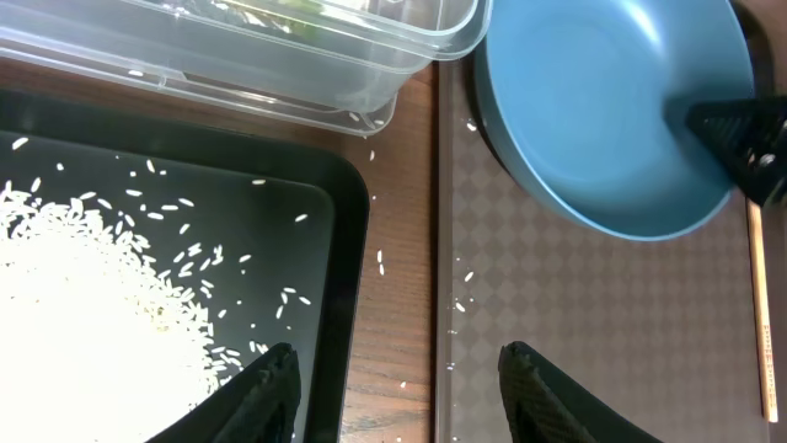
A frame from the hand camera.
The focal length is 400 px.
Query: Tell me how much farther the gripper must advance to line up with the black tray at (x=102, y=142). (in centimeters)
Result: 11.6 cm
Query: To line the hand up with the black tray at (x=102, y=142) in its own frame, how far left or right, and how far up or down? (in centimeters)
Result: Left: 14.0 cm, up: 2.3 cm
